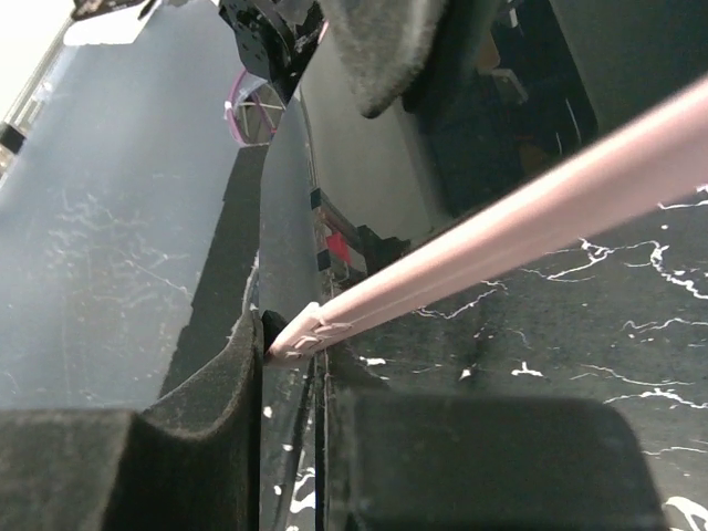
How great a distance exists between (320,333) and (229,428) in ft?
0.115

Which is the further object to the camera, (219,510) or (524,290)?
(524,290)

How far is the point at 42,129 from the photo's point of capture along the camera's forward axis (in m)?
0.626

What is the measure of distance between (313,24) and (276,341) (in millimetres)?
312

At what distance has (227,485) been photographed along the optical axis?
6.4 cm

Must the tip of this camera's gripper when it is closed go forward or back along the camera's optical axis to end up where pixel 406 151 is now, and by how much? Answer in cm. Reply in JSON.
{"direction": "back", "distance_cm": 7.6}

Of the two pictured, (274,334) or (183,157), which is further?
(183,157)

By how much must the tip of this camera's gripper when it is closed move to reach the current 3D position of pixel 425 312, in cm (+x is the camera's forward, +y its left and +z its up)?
(17.7, -6.5, -1.2)

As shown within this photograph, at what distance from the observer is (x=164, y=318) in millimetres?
395

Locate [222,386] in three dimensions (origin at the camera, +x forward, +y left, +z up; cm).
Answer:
(8.6, 2.4, -2.2)

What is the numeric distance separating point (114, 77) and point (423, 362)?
0.576 meters

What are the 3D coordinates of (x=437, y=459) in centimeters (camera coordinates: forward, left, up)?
(3.1, -0.5, -1.3)

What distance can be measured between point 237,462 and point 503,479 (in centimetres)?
5.0

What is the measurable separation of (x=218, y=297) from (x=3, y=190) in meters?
0.414

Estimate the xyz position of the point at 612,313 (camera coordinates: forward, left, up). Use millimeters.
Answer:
(290, -151, -28)

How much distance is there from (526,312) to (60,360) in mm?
390

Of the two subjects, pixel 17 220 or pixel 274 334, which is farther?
pixel 17 220

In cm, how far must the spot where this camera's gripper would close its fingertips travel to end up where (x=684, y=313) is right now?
24.1

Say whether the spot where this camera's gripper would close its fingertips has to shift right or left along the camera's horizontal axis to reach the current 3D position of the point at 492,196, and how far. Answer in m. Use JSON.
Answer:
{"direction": "right", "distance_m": 0.035}

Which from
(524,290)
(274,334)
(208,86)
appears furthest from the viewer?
(208,86)

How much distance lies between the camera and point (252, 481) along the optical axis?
0.088 m

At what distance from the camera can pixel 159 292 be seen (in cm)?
41.0

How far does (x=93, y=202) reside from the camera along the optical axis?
0.509 meters

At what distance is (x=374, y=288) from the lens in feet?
0.254

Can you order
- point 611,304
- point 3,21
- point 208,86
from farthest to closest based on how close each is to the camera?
point 3,21, point 208,86, point 611,304

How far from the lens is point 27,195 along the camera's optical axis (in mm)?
562

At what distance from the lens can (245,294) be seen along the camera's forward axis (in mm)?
379
